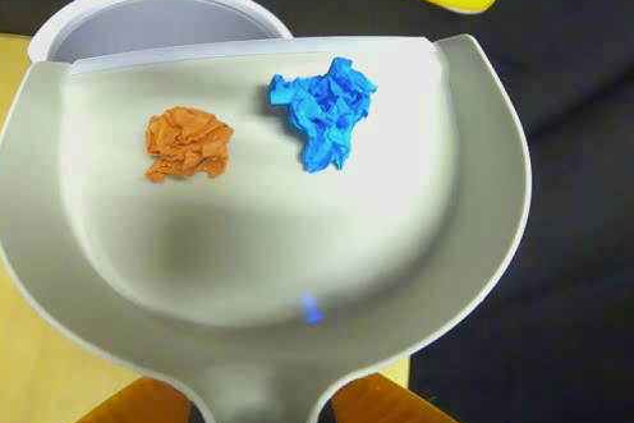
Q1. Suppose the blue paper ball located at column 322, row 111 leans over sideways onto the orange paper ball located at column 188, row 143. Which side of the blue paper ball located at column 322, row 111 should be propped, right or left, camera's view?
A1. left

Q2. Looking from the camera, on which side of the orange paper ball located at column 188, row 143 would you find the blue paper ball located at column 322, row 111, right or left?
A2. right

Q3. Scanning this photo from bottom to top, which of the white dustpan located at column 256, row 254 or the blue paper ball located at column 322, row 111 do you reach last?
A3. the blue paper ball

